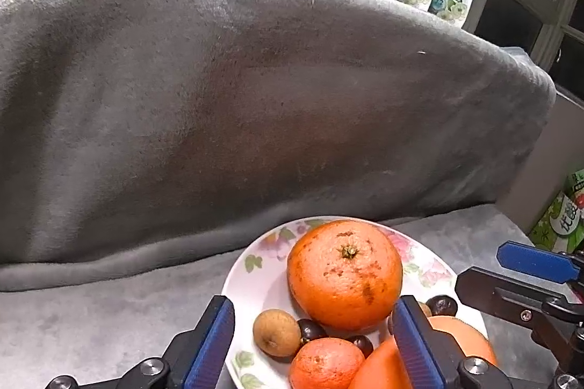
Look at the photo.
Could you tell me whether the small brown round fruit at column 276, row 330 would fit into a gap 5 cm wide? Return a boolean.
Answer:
True
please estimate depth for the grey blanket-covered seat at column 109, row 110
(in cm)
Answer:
Roughly 13.9 cm.
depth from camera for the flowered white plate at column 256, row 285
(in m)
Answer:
Its depth is about 0.201 m.
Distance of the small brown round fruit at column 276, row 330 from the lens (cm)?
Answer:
It's about 16.6 cm away.
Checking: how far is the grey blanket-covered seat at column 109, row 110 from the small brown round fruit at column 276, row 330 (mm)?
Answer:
About 144 mm apart.
